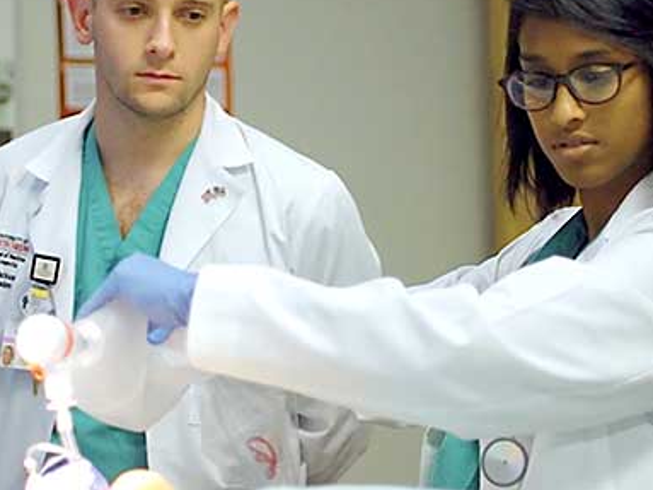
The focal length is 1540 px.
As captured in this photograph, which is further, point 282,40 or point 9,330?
point 282,40

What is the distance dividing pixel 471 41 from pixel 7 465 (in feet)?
8.19

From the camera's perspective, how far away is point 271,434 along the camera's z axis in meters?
2.26

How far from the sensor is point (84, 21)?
96.0 inches

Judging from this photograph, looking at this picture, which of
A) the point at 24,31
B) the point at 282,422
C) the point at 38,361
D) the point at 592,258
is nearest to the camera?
the point at 38,361

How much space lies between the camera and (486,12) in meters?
4.45

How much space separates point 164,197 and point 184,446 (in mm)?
388

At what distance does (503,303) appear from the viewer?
1.54 meters

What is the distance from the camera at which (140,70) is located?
224cm

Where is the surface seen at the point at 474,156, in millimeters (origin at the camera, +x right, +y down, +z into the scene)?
(422, -254, 4466)

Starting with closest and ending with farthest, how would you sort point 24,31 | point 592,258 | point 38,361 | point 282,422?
point 38,361, point 592,258, point 282,422, point 24,31

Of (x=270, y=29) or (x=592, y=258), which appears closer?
(x=592, y=258)

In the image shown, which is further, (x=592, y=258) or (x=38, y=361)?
(x=592, y=258)

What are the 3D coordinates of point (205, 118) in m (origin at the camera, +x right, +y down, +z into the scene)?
(-0.19, -0.20, 2.44)

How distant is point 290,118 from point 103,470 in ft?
6.99

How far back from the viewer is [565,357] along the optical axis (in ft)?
5.01

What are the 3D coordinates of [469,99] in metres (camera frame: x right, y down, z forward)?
(0.41, -0.41, 4.45)

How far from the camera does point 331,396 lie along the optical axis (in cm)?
150

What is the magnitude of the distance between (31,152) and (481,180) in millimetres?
2206

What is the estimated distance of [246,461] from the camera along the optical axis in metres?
2.24

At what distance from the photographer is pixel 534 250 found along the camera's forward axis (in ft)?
6.72

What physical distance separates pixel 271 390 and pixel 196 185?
13.1 inches

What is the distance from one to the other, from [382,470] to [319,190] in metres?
2.09
